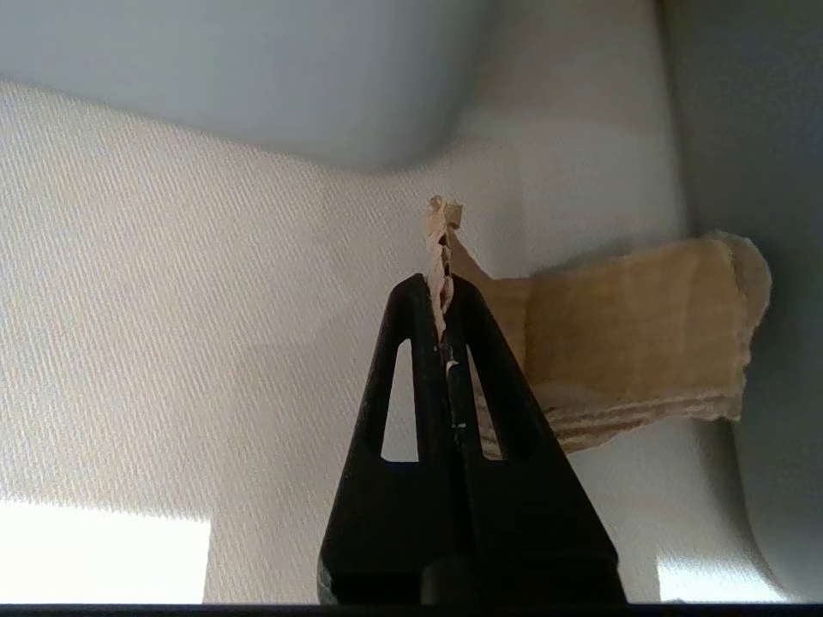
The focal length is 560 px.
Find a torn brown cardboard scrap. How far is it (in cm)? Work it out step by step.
Position in the image: (627, 328)
Edges: (584, 448), (605, 260)
Apparent size = sqrt((605 - 584)^2 + (448 - 260)^2) = 189 px
Physical size: about 5.0 cm
Distance = focal length * physical size / apparent size = 560 * 5.0 / 189 = 14.8 cm
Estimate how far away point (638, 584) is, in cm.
13.3
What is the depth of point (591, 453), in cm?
14.2
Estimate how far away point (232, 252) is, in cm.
15.6
